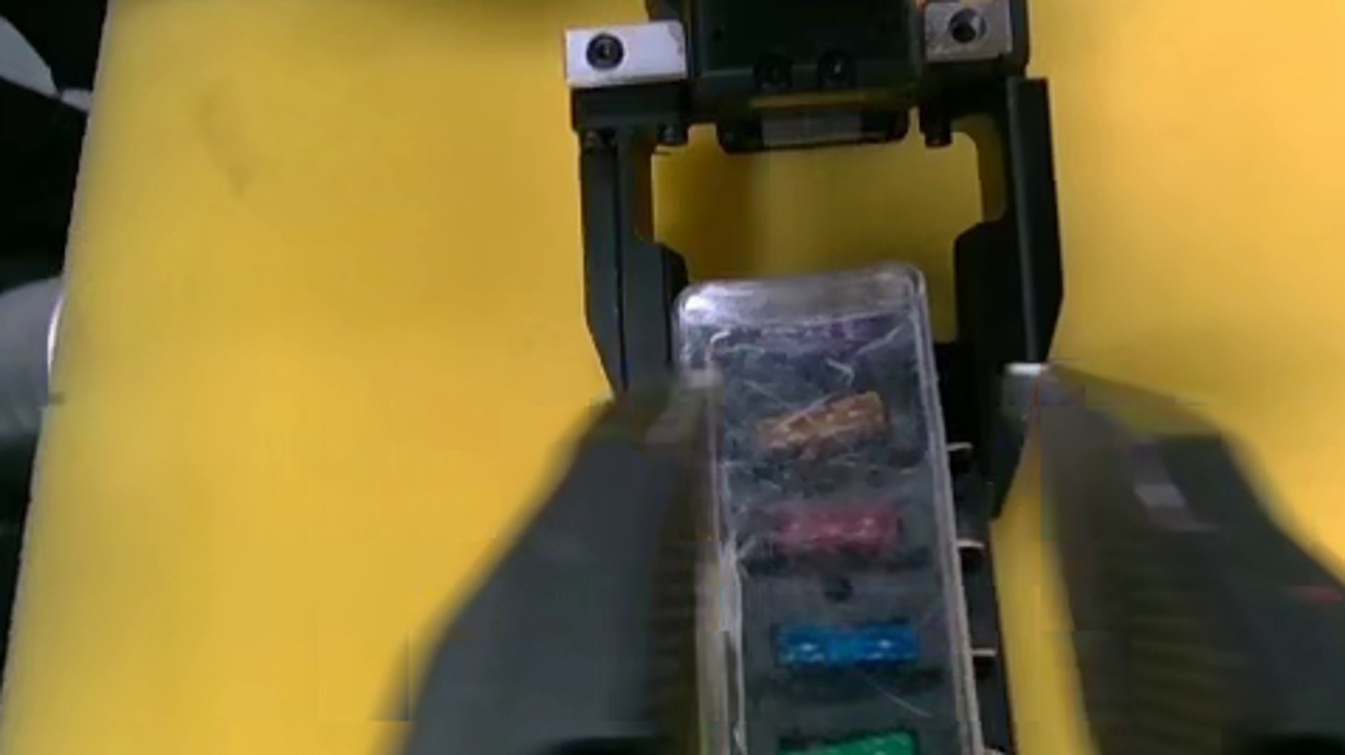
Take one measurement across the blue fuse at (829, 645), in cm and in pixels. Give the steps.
Actual size ≈ 1.8 cm
Opposite edges: (779, 647), (914, 643)
Size in the image = √((914 - 779)² + (647 - 643)²) = 135 px
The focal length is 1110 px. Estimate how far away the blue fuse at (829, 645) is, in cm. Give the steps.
Distance = focal length × actual size / size in the image = 1110 × 1.8 / 135 = 14.8 cm
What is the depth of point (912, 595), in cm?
14.9
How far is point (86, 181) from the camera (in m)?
0.235
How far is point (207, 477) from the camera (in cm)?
20.4
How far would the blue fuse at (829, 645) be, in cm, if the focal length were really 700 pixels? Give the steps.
Distance = focal length × actual size / size in the image = 700 × 1.8 / 135 = 9.3 cm
